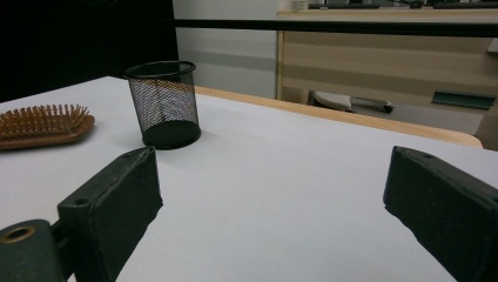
To centre the hairbrush in a zoomed-in view, which direction should the image itself be dragged, right or left? Return JSON.
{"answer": "right"}
If a cursor that belongs on the hairbrush sat on the cup instead, which way would it be off, left or right? Return JSON.
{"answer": "right"}
